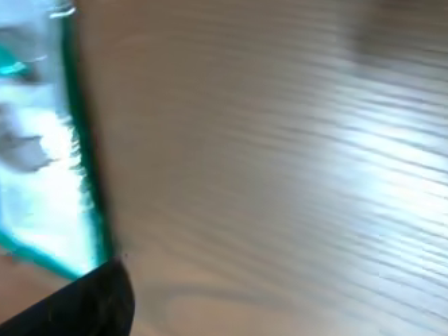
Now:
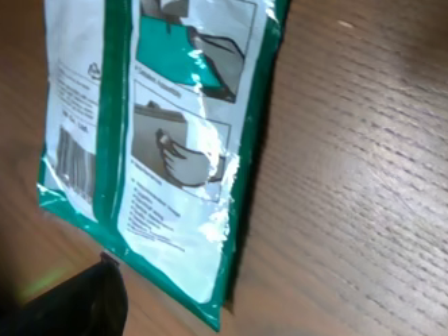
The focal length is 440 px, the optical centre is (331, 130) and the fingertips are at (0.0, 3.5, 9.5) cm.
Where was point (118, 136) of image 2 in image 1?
out of view
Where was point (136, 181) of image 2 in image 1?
[0, 177]
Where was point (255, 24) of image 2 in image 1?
[34, 10]
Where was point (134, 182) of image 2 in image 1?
out of view
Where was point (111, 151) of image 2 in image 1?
out of view
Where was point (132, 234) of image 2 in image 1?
[18, 228]
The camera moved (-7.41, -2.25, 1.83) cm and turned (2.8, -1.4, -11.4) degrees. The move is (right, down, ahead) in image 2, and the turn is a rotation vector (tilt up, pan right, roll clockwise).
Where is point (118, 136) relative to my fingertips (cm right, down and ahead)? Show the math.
In image 1: out of view, so can't triangulate
Estimated depth ~ 20.4 cm
Right of the camera = (x - centre x) * depth / focal length = (118 - 331) * 20.4 / 440 = -9.9 cm
Down from the camera = (y - centre y) * depth / focal length = (136 - 130) * 20.4 / 440 = 0.3 cm
From the fingertips = (right, down, depth) - fingertips = (-9.9, 0.3, 20.4) - (0.0, 3.5, 9.5) = (-9.9, -3.2, 10.9) cm
Is that point where the fingertips would close? no
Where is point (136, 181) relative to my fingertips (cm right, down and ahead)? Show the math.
In image 1: (0, 177)
Lens distortion: small
With the camera's turn undone = (0, 177) rotated by (-2.8, 1.4, 11.4) degrees = (11, 133)
Disparity in x = 11 - 136 = -125 px
Pixels from centre = 11 - 331 = -320 px
Depth = (focal length * move right - pixels from centre * move ahead) / disparity = (440 * (-7.41) - (-320) * 1.83) / (-125) = (-3260.4 - (-585.6)) / (-125) = -2674.8 / (-125) = 21.4 cm
Right of the camera = (x - centre x) * depth / focal length = (136 - 331) * 21.4 / 440 = -9.5 cm
Down from the camera = (y - centre y) * depth / focal length = (181 - 130) * 21.4 / 440 = 2.5 cm
From the fingertips = (right, down, depth) - fingertips = (-9.5, 2.5, 21.4) - (0.0, 3.5, 9.5) = (-9.5, -1.0, 11.9) cm
Is that point where the fingertips would close? no
